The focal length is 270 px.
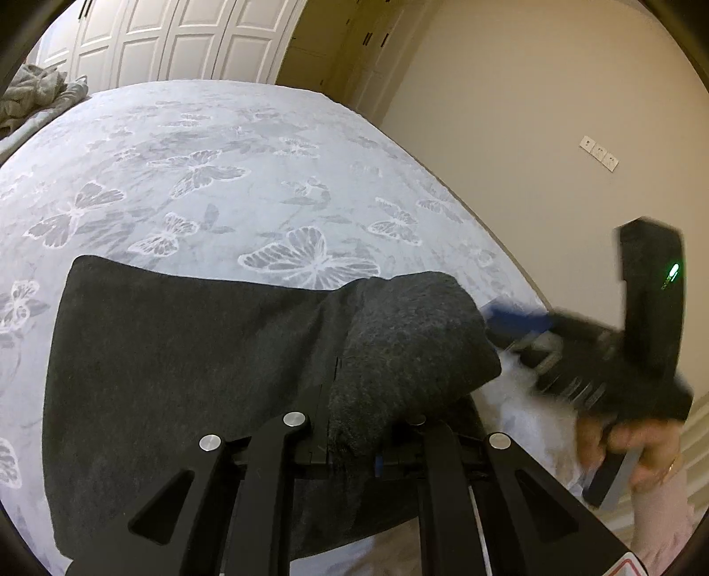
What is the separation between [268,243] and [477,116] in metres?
1.938

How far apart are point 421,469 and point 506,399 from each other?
0.711 feet

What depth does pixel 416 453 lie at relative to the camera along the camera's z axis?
7.1cm

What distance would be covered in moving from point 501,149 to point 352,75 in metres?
2.526

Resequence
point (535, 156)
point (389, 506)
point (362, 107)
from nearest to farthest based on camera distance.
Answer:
point (389, 506) → point (535, 156) → point (362, 107)

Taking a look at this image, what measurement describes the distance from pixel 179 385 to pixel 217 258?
4.92 inches

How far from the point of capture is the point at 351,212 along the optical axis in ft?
1.177

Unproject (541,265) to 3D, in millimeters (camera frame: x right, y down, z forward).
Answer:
(1042, -179, 1288)

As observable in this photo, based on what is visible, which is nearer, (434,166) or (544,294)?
(544,294)

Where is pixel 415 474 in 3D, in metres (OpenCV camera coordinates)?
(0.018, 0.054, 0.070)

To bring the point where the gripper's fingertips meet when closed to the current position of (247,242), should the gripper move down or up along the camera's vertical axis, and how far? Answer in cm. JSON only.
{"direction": "up", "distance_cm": 8.8}

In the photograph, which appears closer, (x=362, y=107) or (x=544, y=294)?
(x=544, y=294)

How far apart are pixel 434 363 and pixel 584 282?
151.1 cm

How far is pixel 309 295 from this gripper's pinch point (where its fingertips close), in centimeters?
11.2

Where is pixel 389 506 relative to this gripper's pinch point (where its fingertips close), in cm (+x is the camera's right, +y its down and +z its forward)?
(2.1, 9.8, 0.5)

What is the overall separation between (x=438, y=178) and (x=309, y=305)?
2016 millimetres

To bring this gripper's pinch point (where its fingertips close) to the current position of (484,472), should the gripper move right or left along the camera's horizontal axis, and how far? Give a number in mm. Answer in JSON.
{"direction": "right", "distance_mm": 38}

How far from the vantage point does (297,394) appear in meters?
0.170

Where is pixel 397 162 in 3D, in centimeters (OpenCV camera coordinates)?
(10.0, -33.0, 61.4)

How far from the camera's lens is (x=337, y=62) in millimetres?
2729

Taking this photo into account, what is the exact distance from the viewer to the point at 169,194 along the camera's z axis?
0.848 feet

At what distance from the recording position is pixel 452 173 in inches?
69.94

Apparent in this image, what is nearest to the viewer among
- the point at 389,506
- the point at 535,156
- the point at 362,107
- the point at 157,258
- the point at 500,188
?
the point at 389,506

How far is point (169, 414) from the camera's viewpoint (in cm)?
12.8

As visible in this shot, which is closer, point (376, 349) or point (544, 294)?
point (376, 349)

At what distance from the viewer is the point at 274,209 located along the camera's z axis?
1.001 ft

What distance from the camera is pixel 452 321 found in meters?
0.091
